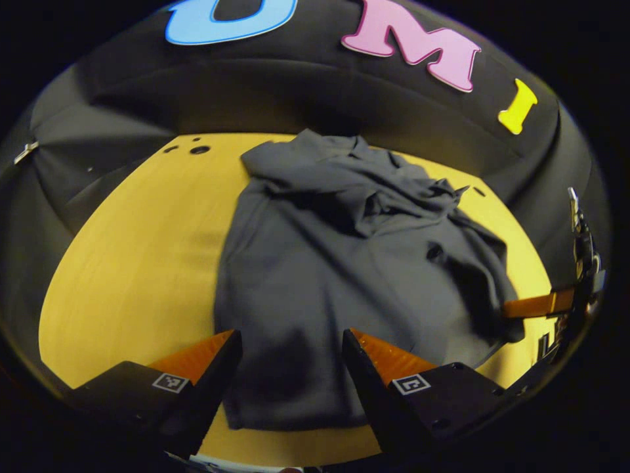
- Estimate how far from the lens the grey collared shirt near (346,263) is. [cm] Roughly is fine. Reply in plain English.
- From the viewpoint of this photo, the grey collared shirt near (346,263) is 24 centimeters away.
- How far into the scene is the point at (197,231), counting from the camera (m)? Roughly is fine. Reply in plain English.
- Looking through the camera, the point at (197,231) is about 0.25 meters away.
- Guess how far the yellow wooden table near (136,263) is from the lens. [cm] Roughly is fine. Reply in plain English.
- Along the camera's viewing axis, the yellow wooden table near (136,263) is 19 centimeters out.
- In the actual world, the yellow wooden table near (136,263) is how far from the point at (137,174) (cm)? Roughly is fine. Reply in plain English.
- The real-world distance between the yellow wooden table near (136,263) and the point at (137,174) is approximately 29 centimeters.
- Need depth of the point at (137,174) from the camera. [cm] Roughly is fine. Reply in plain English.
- In this image, the depth of the point at (137,174) is roughly 32 centimeters.
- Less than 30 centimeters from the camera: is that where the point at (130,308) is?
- Yes
